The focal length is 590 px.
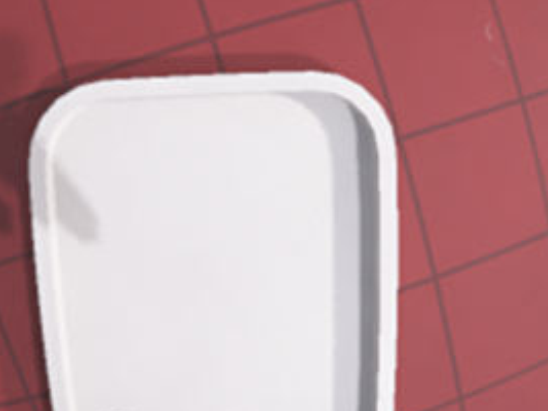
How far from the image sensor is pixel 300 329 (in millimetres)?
189

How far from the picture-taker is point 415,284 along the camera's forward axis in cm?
19.4

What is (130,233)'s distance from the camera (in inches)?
7.08

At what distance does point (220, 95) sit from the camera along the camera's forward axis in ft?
0.584

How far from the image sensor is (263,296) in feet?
0.611

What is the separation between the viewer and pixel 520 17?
188 millimetres

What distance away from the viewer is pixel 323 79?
173 millimetres

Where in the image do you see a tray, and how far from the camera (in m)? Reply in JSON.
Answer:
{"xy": [220, 284], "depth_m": 0.185}
